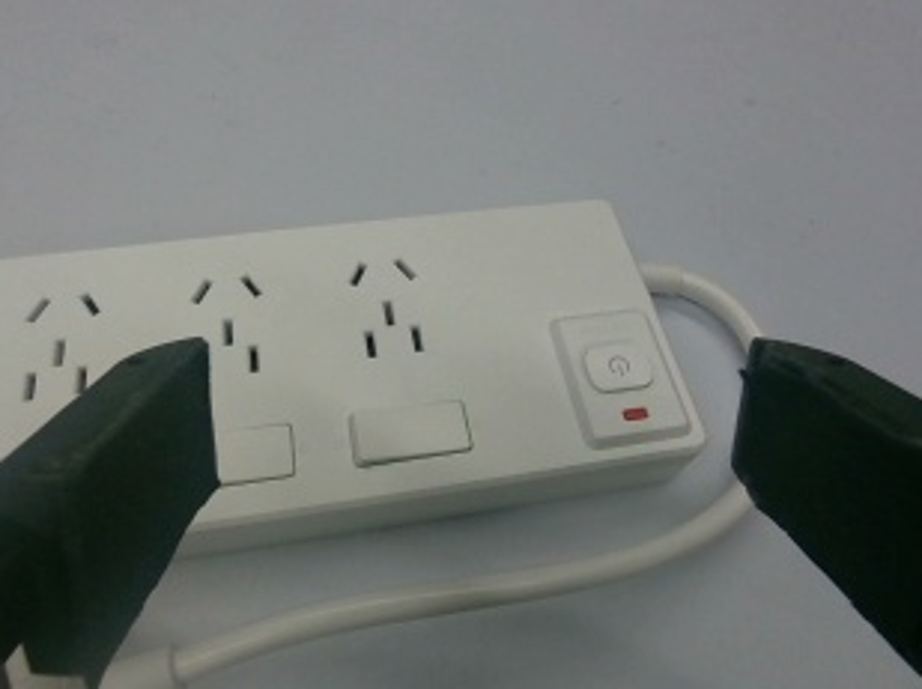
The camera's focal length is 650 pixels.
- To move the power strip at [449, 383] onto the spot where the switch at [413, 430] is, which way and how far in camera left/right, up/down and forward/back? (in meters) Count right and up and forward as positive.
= [-0.009, -0.011, -0.008]
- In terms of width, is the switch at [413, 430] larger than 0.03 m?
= no
